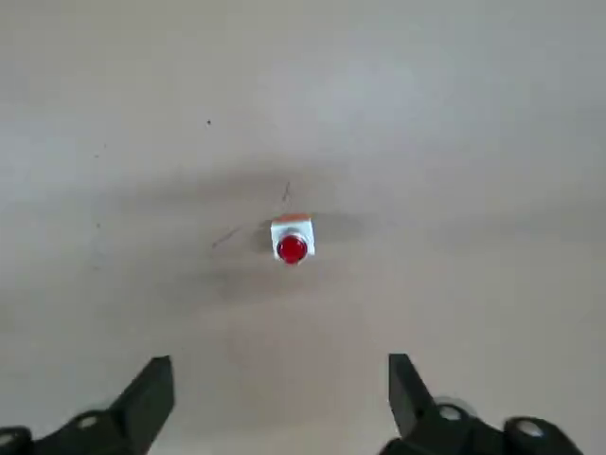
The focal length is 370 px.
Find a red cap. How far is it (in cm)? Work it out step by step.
Position in the image: (291, 245)
Edges: (283, 237), (300, 260)
Span in pixels = sqrt((300 - 283)^2 + (260 - 237)^2) = 29 px
Actual span ≈ 2.3 cm
Depth = focal length * actual span / span in pixels = 370 * 2.3 / 29 = 29.3 cm
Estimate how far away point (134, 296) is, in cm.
39.0
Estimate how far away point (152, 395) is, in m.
0.123
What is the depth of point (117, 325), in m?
0.398
